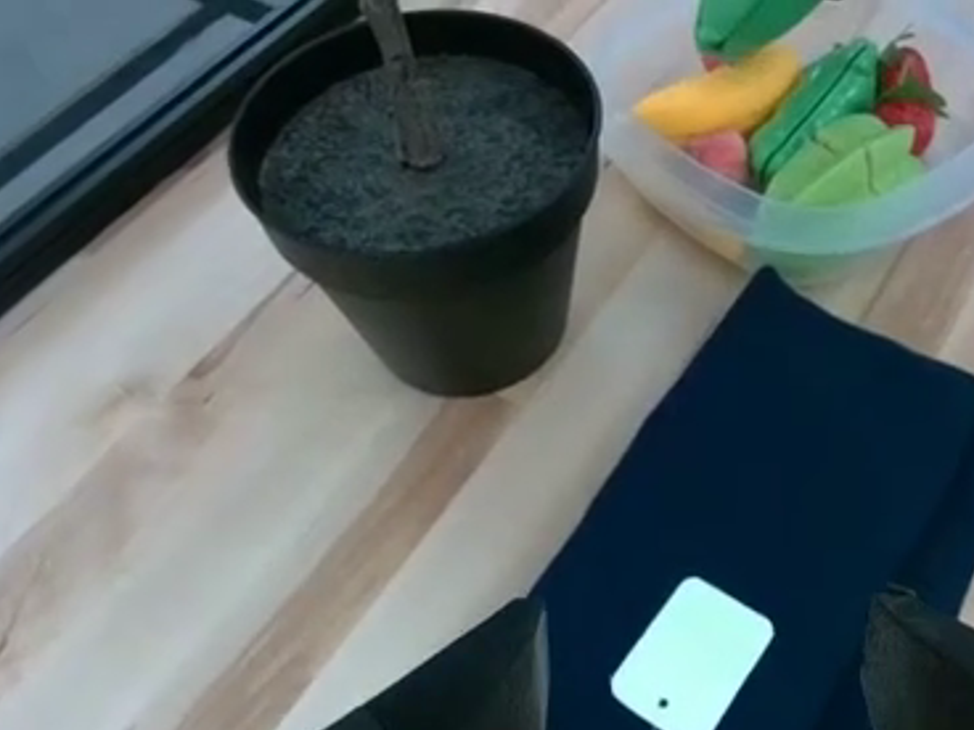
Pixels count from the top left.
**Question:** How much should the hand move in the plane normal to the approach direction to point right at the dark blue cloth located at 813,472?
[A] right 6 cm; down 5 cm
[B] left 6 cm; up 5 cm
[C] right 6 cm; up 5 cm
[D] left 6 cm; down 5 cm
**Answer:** A

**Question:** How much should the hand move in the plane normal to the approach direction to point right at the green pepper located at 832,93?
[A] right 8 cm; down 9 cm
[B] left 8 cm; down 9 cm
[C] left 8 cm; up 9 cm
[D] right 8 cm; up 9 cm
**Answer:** D

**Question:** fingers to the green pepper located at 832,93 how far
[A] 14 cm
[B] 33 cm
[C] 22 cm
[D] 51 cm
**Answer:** B

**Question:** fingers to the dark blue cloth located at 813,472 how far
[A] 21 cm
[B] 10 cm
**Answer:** A

